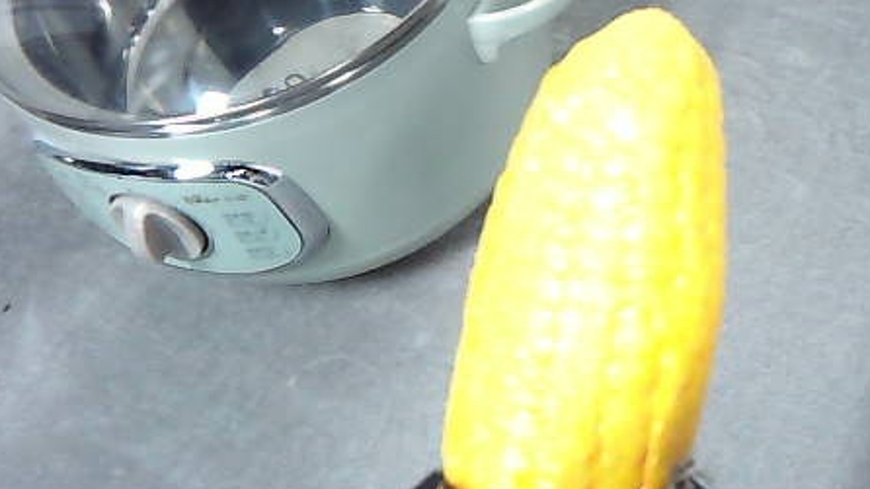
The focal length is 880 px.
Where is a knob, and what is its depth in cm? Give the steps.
Pixel: (155, 230)
Edge pixels: (112, 217), (205, 245)
Size in the image = √((205 - 112)² + (245 - 217)²) = 97 px
Actual size ≈ 3.9 cm
Distance = focal length · actual size / size in the image = 880 · 3.9 / 97 = 35.4 cm
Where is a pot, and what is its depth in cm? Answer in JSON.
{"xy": [272, 65], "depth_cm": 48.7}
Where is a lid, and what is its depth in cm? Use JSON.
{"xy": [133, 0], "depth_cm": 45.0}
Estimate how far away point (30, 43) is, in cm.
38.3
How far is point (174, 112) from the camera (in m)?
0.464
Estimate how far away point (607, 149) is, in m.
0.113
